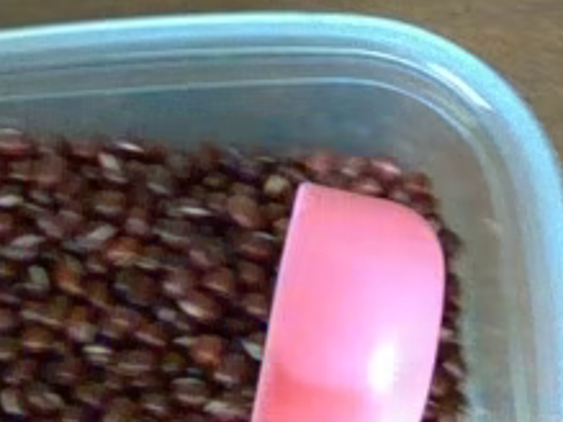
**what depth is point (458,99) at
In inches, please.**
6.1in

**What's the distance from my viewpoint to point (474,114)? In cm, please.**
15.3cm

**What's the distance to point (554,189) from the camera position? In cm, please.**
14.6cm

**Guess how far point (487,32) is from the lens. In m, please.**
0.239m

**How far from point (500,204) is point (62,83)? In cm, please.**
8.8cm

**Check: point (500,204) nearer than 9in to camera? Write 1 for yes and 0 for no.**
1

